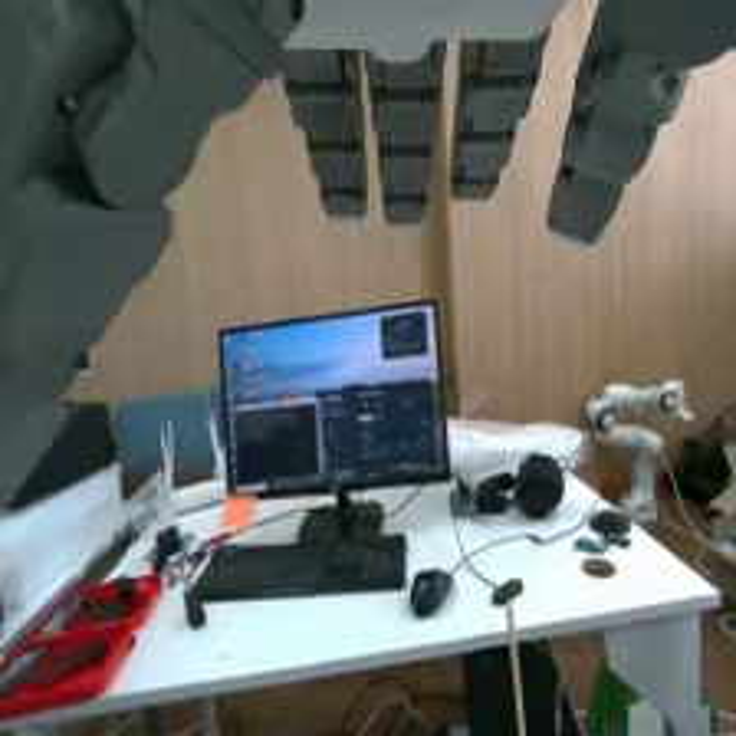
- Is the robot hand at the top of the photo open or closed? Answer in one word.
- open
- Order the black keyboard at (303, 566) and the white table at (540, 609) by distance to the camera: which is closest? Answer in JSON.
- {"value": "white table"}
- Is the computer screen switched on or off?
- switched on
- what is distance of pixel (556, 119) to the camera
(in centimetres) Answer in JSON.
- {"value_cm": 254.4}
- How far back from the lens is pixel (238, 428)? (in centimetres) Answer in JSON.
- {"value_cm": 111.4}
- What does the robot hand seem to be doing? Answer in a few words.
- hovering over a desk, holding nothing
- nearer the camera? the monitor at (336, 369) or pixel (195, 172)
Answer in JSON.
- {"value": "monitor at (336, 369)"}
